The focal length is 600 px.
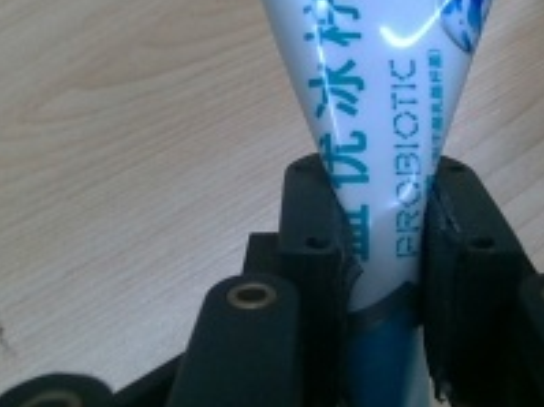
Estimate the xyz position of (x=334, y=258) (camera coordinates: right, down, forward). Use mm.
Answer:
(8, 7, 77)

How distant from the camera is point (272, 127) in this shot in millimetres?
212

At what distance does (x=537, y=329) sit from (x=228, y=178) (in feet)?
0.50

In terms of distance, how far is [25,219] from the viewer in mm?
215

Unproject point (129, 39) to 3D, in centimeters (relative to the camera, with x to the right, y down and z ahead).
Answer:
(-5.4, -6.2, 22.6)

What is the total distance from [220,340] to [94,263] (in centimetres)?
15.3

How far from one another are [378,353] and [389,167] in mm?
29

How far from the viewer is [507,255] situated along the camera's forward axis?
75 mm

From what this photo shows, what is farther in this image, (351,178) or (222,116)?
(222,116)

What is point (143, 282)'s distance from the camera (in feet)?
0.67

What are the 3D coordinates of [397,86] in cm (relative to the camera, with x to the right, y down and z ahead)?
(1.8, -1.7, 8.4)

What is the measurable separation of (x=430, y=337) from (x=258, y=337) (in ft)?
0.11

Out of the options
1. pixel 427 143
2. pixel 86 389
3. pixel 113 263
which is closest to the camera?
pixel 86 389

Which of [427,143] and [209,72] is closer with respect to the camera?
[427,143]

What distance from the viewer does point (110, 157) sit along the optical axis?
217 mm

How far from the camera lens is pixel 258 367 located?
6.1 centimetres

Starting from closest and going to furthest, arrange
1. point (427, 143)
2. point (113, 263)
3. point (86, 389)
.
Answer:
1. point (86, 389)
2. point (427, 143)
3. point (113, 263)

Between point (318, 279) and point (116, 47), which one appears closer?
point (318, 279)

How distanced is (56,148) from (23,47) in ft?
0.15

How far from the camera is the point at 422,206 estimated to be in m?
0.09

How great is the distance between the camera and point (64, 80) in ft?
0.74

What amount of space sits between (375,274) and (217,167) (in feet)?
0.42

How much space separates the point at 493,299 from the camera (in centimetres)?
7.7
